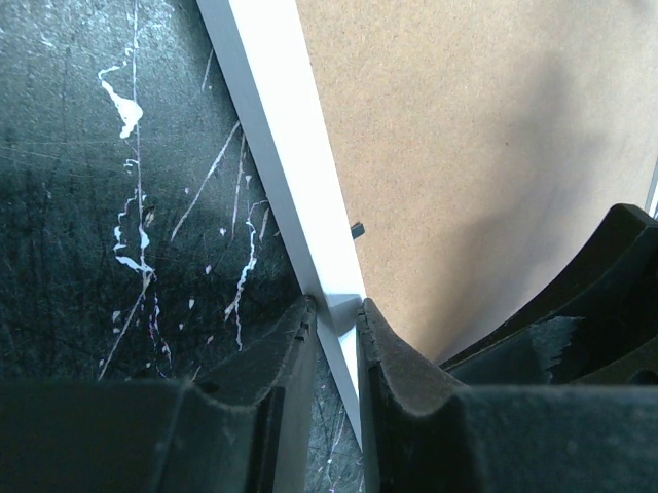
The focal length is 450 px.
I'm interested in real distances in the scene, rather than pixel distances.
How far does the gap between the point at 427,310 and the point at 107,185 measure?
0.455 ft

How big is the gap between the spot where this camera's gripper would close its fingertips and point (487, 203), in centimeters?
9.1

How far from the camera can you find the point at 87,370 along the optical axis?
0.11 meters

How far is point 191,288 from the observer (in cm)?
12.0

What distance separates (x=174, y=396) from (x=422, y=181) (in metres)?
0.14

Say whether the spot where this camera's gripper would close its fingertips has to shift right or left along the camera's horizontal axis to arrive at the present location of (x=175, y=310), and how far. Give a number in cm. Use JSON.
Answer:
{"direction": "left", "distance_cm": 4.2}

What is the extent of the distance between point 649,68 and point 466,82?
0.648 ft

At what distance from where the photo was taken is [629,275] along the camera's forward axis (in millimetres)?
182

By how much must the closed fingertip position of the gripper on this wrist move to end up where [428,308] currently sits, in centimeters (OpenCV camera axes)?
(4.2, 0.8, 4.4)

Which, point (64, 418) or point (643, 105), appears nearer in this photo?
point (64, 418)

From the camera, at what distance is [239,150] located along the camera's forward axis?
115 mm

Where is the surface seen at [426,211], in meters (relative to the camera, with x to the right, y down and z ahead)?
(0.036, -0.013, 0.165)

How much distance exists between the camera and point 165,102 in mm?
98

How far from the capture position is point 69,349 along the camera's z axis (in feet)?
0.34

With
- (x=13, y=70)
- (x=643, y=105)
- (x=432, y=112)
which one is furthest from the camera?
(x=643, y=105)

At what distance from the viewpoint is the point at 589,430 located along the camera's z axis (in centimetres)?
3.1

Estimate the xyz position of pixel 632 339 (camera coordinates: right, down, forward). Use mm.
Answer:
(129, 40, 184)

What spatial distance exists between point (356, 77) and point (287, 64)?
0.97 inches

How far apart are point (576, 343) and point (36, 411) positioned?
8.49 inches

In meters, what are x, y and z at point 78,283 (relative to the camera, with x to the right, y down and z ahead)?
(-0.056, 0.008, 0.100)

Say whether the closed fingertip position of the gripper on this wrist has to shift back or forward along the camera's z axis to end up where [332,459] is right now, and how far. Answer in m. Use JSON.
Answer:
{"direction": "forward", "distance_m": 0.051}

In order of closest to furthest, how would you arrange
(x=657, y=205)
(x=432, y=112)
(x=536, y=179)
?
(x=432, y=112) < (x=536, y=179) < (x=657, y=205)

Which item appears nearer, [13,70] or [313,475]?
[13,70]

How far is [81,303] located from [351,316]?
0.08 m

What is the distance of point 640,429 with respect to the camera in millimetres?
31

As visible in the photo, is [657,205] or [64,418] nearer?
[64,418]

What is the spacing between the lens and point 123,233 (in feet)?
0.34
